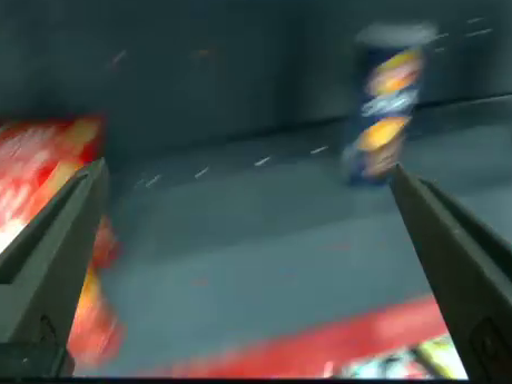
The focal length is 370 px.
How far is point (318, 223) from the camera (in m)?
0.447
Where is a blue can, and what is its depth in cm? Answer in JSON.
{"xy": [390, 43], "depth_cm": 39.6}
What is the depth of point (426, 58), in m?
0.566
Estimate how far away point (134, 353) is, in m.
0.309
